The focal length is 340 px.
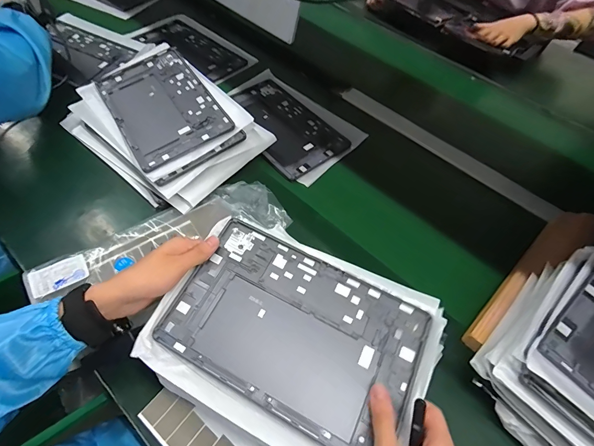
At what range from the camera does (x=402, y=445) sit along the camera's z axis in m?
0.324

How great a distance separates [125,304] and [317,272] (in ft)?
0.706

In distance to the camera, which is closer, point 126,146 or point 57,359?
point 57,359

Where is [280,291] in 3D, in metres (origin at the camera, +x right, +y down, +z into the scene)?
(-0.022, 0.078, 0.389)

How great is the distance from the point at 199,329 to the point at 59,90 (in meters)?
0.591

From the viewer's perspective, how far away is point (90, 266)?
1.492 feet

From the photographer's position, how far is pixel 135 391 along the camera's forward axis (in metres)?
0.398

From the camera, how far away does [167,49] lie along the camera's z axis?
642 mm

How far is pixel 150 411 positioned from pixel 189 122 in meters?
0.431

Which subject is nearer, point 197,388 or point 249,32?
point 197,388

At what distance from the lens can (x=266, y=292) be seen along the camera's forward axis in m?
0.387

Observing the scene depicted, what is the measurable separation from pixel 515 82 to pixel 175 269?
3.292 ft

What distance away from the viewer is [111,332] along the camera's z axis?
1.118ft

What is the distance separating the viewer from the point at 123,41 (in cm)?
77.0

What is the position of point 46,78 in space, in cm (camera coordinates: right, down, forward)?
(-44.3, -25.5, 55.6)

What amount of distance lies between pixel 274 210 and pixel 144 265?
0.822 ft

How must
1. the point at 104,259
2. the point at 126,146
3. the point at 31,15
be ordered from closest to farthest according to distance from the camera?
the point at 104,259 < the point at 126,146 < the point at 31,15

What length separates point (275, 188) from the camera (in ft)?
1.931

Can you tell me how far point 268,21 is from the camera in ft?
2.370

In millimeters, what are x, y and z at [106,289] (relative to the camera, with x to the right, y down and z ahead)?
(-197, 69, 332)

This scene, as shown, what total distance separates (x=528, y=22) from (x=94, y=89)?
1037mm

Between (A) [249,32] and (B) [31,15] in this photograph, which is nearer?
(B) [31,15]

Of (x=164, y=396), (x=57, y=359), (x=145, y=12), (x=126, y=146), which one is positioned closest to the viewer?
(x=57, y=359)
